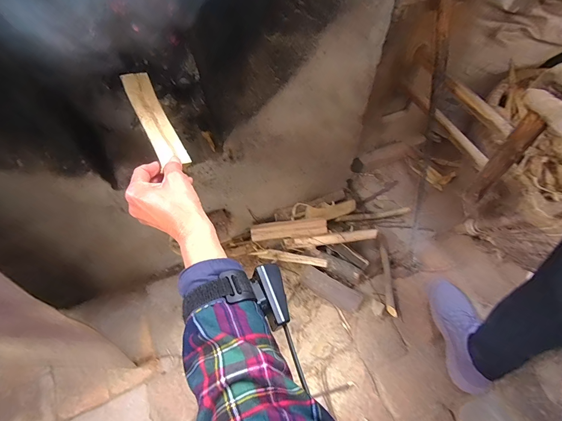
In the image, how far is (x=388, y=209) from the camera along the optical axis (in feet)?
2.915

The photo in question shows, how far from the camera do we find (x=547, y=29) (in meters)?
0.702

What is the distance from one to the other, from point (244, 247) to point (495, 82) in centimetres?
84.5

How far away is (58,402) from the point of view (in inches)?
26.42

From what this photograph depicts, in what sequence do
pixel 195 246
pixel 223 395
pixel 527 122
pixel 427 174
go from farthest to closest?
pixel 427 174 > pixel 527 122 > pixel 195 246 > pixel 223 395

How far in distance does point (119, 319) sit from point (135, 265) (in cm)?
14.6

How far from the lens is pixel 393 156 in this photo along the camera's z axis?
0.954 m

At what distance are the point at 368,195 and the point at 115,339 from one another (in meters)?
0.796

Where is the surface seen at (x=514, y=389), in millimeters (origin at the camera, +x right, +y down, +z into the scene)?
(526, 403, 664)

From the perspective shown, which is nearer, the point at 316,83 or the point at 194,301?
the point at 194,301

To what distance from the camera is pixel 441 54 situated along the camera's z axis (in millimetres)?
520

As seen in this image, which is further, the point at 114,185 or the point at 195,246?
the point at 114,185

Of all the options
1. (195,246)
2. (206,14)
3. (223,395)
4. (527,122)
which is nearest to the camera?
(223,395)

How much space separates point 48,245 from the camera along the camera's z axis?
1.848ft

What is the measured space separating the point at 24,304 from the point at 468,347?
2.687ft

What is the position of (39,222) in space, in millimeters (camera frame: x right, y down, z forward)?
(-416, 20, 509)

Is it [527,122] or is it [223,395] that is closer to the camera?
[223,395]

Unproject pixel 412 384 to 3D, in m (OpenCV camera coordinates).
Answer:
(0.299, 0.397, 0.672)

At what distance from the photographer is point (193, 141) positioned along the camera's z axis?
593 mm

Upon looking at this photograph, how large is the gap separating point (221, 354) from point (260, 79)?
398 millimetres

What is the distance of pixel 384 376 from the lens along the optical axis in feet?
2.225

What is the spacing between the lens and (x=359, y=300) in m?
0.733

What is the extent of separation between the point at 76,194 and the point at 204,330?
402mm
